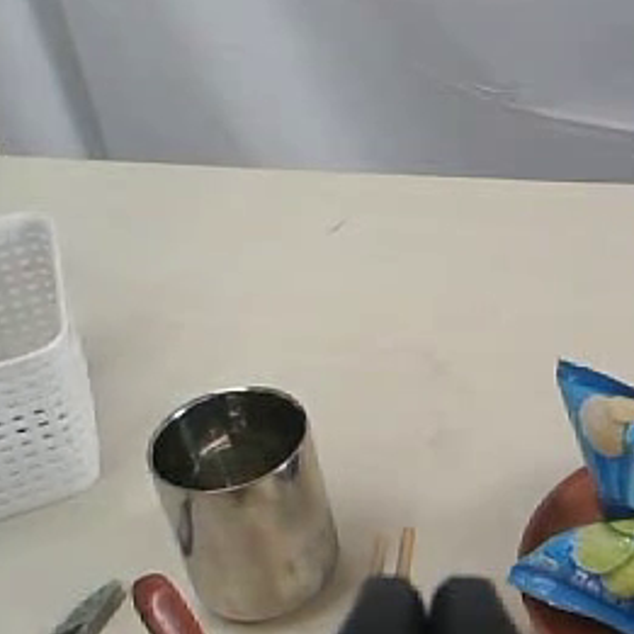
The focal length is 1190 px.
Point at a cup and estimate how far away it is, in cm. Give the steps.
Position in the image: (234, 460)
Edge pixels: (216, 391), (271, 615)
Apparent size = √((271 - 216)² + (615 - 391)²) = 231 px
Actual size ≈ 9.8 cm
Depth = focal length · actual size / apparent size = 1190 · 9.8 / 231 = 50.5 cm
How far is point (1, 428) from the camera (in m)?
0.562
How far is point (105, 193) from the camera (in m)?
0.871
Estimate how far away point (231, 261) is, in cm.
76.0
